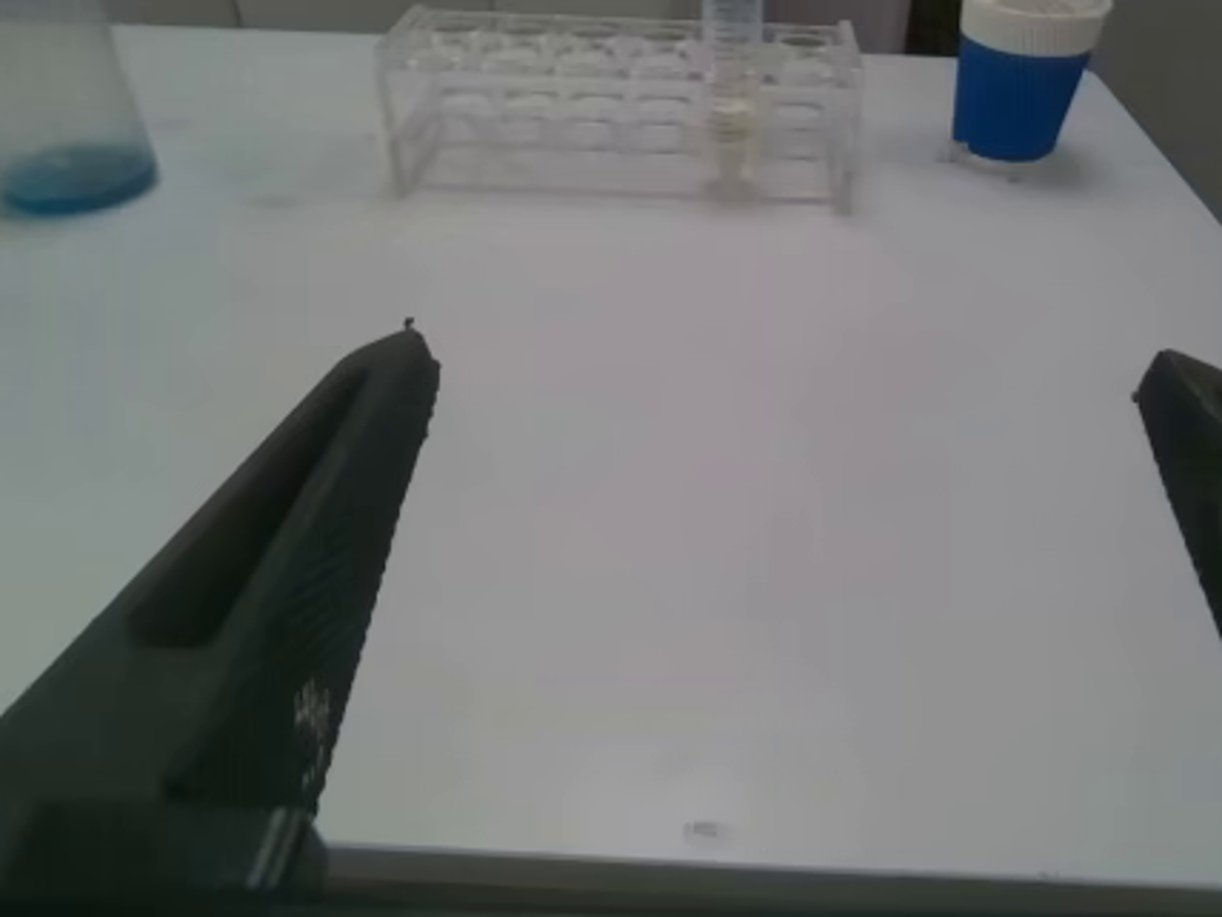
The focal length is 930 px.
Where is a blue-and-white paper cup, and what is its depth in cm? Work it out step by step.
Position in the image: (1023, 41)
Endpoints: (959, 46), (1074, 89)
Size in the image = √((1074 − 959)² + (89 − 46)²) = 123 px
Actual size ≈ 6.5 cm
Depth = focal length × actual size ÷ size in the image = 930 × 6.5 ÷ 123 = 49.1 cm
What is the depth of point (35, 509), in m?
0.307
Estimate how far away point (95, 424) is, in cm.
34.0
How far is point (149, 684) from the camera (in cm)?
7.0
